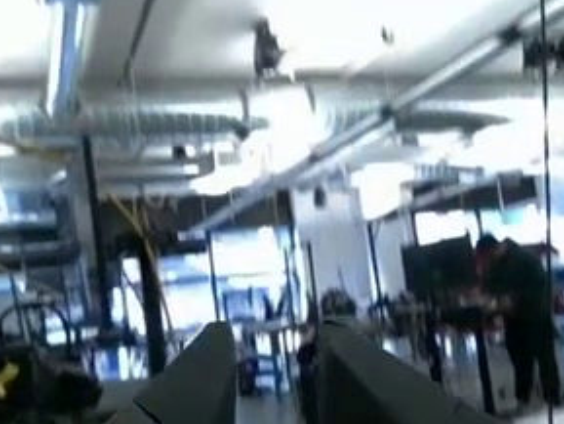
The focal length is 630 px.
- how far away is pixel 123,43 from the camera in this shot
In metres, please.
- Maybe 3.825 metres.
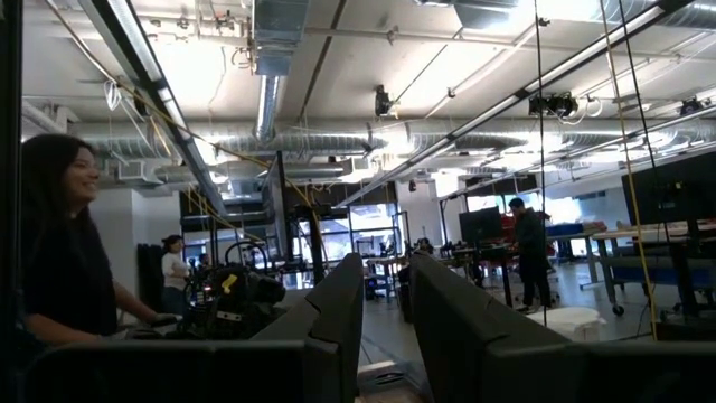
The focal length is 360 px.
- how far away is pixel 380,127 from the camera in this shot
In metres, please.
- Maybe 4.493 metres.
